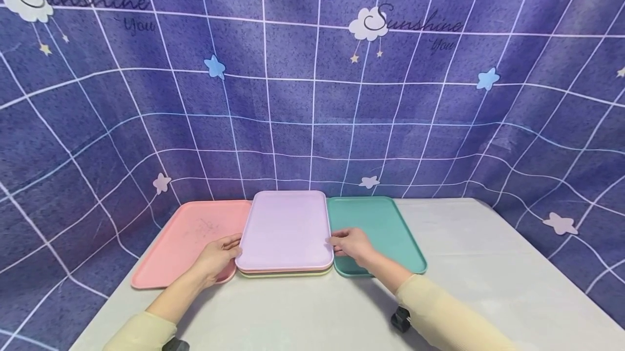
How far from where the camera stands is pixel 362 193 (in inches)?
29.80

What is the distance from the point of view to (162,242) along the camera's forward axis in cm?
61.0

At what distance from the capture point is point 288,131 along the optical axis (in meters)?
0.586

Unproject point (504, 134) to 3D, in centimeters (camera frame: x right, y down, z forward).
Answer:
(52.1, -12.7, 65.0)

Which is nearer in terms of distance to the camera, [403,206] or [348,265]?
[348,265]

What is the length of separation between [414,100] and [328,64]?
237mm

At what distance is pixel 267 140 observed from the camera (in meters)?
0.610

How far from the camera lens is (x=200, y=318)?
44.5 centimetres

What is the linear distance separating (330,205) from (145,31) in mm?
631

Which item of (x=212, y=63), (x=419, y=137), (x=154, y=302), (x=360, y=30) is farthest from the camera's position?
(x=419, y=137)

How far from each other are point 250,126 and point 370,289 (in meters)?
0.502

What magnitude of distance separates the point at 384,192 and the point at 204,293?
572 millimetres

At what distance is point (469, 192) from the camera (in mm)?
790

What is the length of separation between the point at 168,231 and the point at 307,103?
54.3 cm

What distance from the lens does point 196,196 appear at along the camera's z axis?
75.9 centimetres

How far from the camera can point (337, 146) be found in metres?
0.617

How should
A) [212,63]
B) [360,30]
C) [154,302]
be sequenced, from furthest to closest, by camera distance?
[212,63] > [360,30] > [154,302]

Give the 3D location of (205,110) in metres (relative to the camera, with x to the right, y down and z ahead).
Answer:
(-0.276, -0.175, 0.568)

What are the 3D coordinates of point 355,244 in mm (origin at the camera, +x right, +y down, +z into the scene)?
(77, 159, 483)

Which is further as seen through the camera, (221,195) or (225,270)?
(221,195)

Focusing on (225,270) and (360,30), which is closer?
(360,30)

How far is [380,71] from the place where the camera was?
1.670 ft

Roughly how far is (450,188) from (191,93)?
0.815 meters
